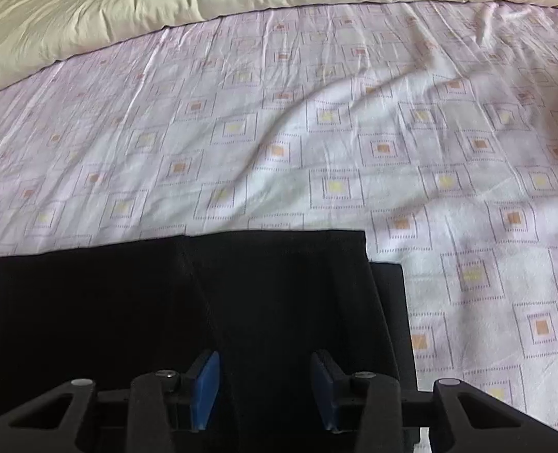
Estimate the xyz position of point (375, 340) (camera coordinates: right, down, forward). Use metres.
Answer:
(0.056, 0.064, 0.210)

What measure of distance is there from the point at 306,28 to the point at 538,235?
368 mm

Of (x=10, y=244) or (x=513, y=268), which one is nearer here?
(x=513, y=268)

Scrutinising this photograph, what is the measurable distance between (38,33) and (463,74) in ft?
1.95

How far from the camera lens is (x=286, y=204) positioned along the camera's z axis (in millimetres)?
287

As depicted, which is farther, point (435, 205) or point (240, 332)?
point (435, 205)

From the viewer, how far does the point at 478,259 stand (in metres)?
0.24

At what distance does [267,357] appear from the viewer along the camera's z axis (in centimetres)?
21.2

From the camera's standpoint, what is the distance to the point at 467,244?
0.25 meters

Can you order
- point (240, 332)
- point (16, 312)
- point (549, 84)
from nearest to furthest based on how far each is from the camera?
point (240, 332) → point (16, 312) → point (549, 84)

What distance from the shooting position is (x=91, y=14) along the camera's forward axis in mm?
454

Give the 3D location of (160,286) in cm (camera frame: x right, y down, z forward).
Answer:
(-8.0, 4.0, 24.8)

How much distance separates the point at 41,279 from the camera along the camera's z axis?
0.27 metres

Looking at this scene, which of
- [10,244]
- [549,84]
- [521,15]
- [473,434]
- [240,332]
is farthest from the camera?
[521,15]

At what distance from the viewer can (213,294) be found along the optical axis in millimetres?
239

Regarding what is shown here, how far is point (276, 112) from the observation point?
0.35 metres

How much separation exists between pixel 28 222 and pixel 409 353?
34.3 cm

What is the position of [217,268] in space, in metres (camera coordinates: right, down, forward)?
(-0.040, 0.027, 0.249)

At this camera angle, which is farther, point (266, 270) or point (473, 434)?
point (266, 270)

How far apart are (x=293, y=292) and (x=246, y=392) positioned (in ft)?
0.22

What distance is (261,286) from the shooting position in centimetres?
23.9

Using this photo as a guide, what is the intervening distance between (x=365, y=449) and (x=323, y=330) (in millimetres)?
161

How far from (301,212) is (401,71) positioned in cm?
21.2
